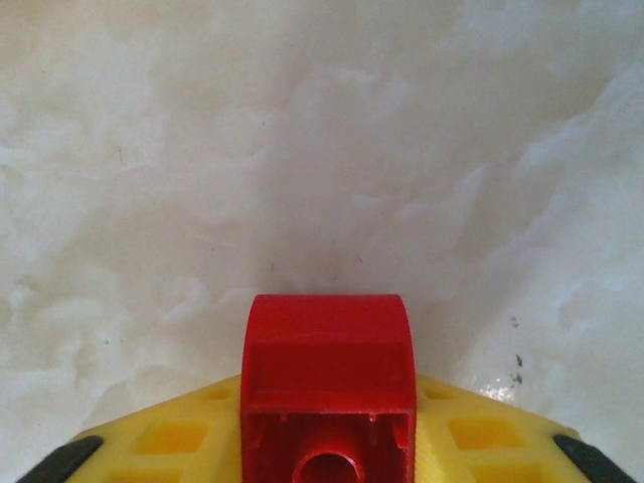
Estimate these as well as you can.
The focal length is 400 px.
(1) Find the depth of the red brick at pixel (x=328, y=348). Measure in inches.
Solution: 2.9 in
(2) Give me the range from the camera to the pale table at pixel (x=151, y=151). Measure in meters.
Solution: 0.090 m
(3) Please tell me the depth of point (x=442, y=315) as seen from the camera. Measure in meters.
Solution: 0.093 m
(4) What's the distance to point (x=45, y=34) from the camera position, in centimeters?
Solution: 8.7 cm
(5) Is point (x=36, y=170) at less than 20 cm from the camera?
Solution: yes
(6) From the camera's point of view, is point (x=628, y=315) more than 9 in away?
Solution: no
